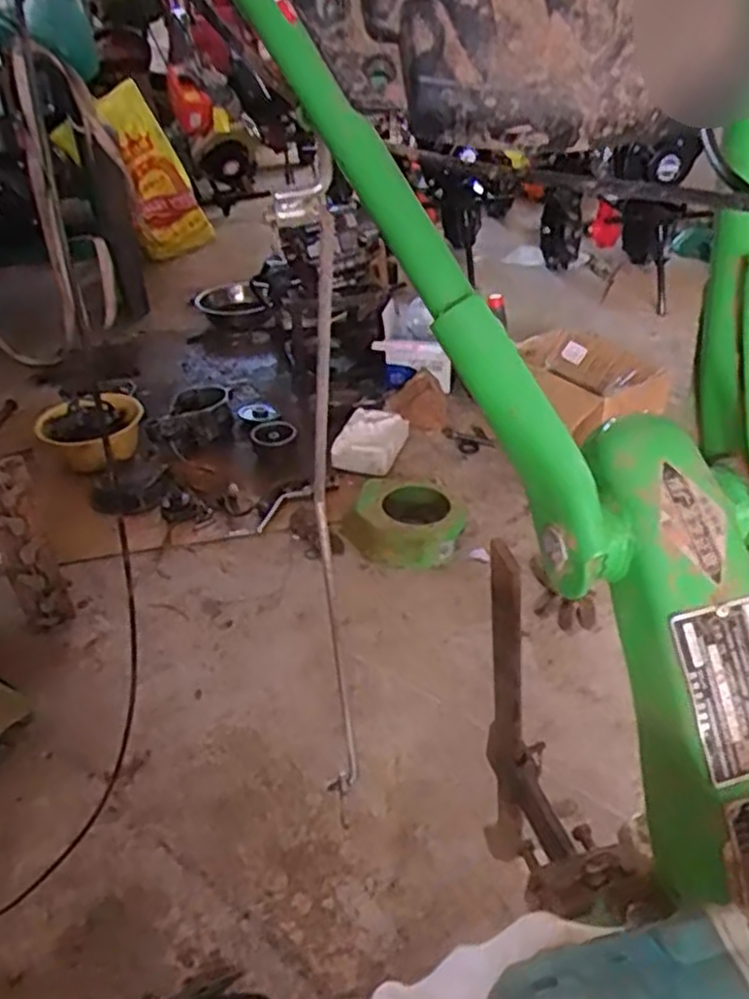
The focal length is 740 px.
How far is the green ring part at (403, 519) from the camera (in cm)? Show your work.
Edges: (341, 524), (465, 524)
Physical span ≈ 23.1 cm
Span in the image = 465 − 341 = 124 px
Distance from the camera = focal length × physical span ÷ span in the image = 740 × 23.1 ÷ 124 = 137.9 cm
